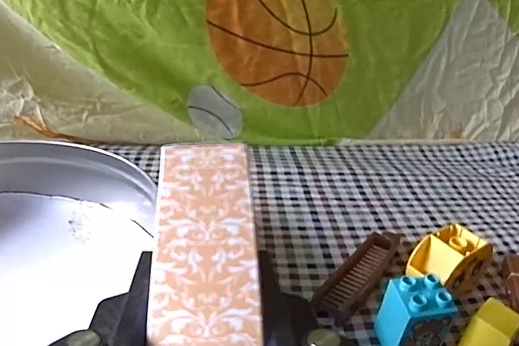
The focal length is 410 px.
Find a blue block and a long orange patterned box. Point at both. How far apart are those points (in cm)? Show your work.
Blue block: at (415, 316), depth ≈ 17.0 cm
Long orange patterned box: at (206, 272), depth ≈ 9.1 cm
Offset in the image plane ≈ 11.5 cm
Depth offset = 17.0 - 9.1 = 7.9 cm
Distance = sqrt(offset in the image plane^2 + depth offset^2) = sqrt(11.5^2 + 7.9^2) = 14.0 cm
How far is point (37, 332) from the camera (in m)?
0.20
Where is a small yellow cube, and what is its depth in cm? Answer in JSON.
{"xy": [489, 332], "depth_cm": 16.5}
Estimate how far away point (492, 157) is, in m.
0.43
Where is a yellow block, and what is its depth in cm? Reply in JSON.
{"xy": [448, 254], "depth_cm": 21.2}
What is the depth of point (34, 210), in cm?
30.6
